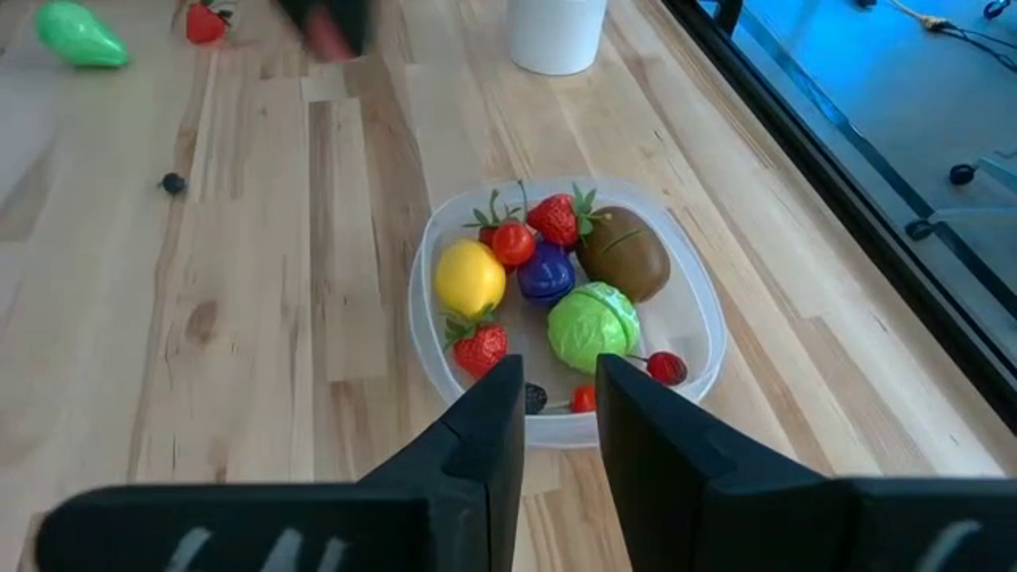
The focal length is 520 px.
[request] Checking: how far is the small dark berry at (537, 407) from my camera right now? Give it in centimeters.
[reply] 29.8 centimeters
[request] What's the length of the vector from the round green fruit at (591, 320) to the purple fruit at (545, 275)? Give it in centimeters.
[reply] 4.2 centimeters
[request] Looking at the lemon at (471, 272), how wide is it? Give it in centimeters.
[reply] 4.1 centimeters
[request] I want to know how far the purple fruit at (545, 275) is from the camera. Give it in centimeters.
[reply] 31.2 centimeters
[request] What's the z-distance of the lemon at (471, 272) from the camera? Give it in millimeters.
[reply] 305 millimeters
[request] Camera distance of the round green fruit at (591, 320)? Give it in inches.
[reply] 11.4 inches
